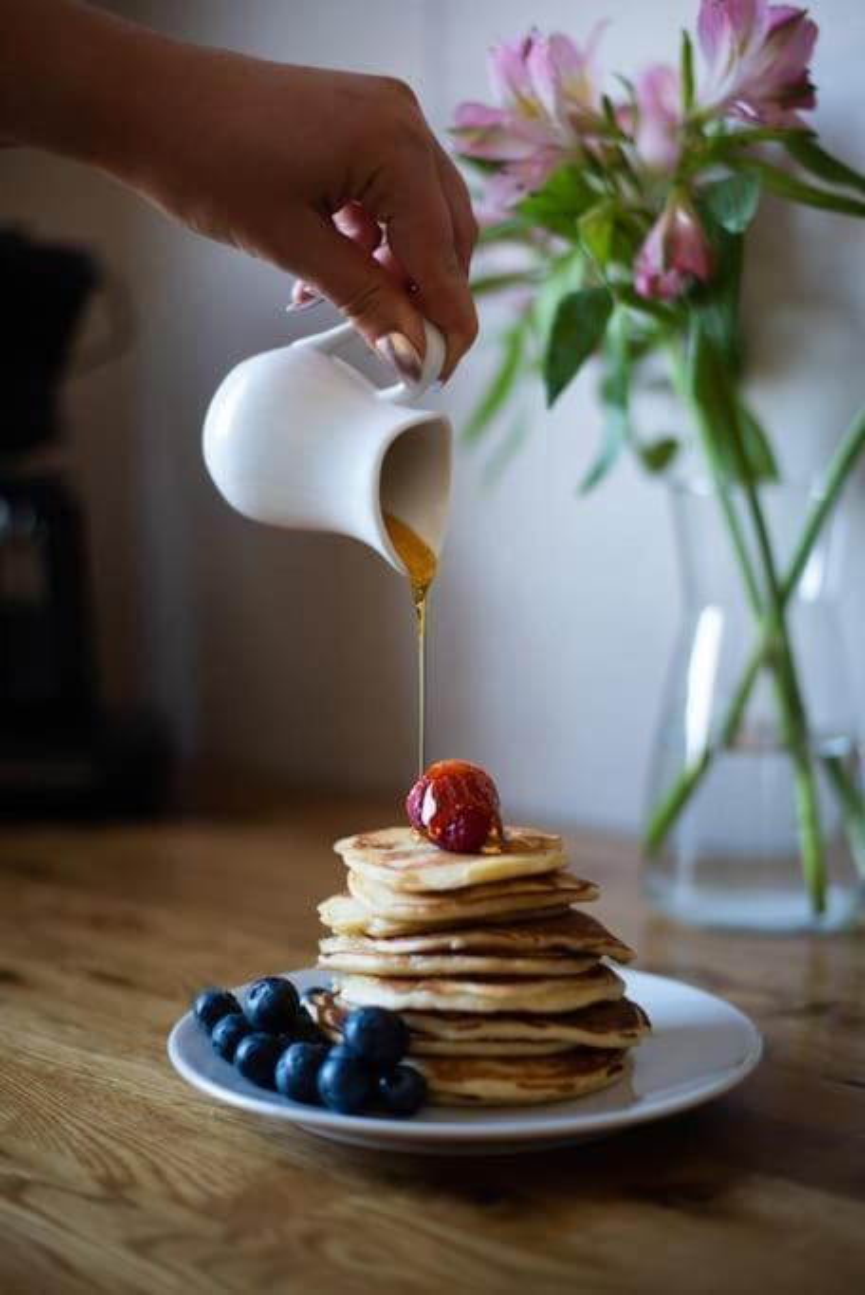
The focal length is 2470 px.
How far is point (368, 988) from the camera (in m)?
0.793
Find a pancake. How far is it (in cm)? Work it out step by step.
Pixel: (501, 1028)
Opposite edges: (315, 1021), (645, 1032)
Span in the image = √((645 - 315)² + (1032 - 1021)²) = 330 px
Physical span ≈ 10.4 cm
Distance = focal length × physical span / span in the image = 2470 × 10.4 / 330 = 77.8 cm
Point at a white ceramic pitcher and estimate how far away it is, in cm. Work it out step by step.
Pixel: (331, 444)
Opposite edges: (209, 406), (448, 480)
Span in the image = √((448 - 209)² + (480 - 406)²) = 250 px
Physical span ≈ 8.5 cm
Distance = focal length × physical span / span in the image = 2470 × 8.5 / 250 = 84.0 cm
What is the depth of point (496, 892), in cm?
79.2
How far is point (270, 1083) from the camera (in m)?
0.790
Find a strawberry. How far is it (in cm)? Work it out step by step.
Pixel: (456, 806)
Opposite edges: (420, 778), (499, 839)
Span in the image = √((499 - 420)² + (839 - 778)²) = 100 px
Physical span ≈ 3.3 cm
Distance = focal length × physical span / span in the image = 2470 × 3.3 / 100 = 81.5 cm
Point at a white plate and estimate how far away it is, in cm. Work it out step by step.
Pixel: (642, 1094)
Opposite edges: (192, 1083), (755, 1060)
Span in the image = √((755 - 192)² + (1083 - 1060)²) = 563 px
Physical span ≈ 17.8 cm
Distance = focal length × physical span / span in the image = 2470 × 17.8 / 563 = 78.1 cm
